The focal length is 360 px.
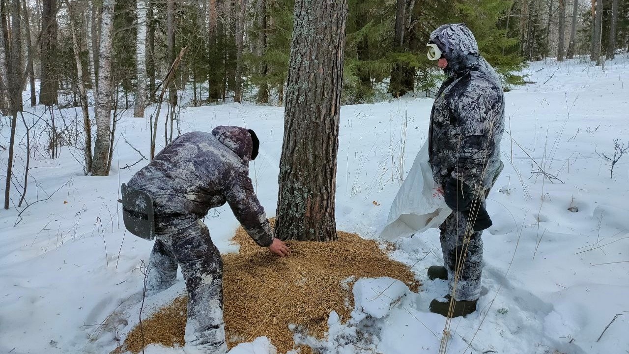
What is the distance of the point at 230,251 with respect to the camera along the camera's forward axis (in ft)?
10.7

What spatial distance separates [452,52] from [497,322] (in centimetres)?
170

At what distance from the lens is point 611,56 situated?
18.5 meters

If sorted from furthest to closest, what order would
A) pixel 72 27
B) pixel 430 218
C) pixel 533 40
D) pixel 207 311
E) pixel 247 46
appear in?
pixel 533 40 → pixel 247 46 → pixel 72 27 → pixel 430 218 → pixel 207 311

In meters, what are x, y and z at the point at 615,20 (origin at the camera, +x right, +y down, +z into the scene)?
(15.44, -8.00, 18.27)

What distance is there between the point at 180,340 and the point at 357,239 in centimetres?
181

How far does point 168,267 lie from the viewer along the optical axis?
2.58m

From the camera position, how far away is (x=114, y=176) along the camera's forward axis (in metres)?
6.57

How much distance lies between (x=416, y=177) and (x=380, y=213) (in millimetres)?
1625

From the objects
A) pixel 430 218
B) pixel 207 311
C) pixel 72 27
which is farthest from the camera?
pixel 72 27

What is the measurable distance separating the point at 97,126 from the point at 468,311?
6.78m

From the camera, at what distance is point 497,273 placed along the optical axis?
2.73 m

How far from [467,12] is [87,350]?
11.5 m

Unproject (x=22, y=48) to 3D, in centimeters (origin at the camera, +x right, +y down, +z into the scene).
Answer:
(-1127, -496, 1373)

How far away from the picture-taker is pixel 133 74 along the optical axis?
12.1 meters

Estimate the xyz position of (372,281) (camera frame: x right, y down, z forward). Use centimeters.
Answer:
(41, 73, 251)

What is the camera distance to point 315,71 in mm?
2846

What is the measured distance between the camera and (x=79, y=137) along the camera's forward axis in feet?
26.8

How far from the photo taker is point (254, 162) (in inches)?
251

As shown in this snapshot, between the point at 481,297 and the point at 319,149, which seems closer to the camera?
the point at 481,297

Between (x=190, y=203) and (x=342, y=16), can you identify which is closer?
(x=190, y=203)

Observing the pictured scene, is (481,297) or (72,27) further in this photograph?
(72,27)

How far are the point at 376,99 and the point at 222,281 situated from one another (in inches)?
427
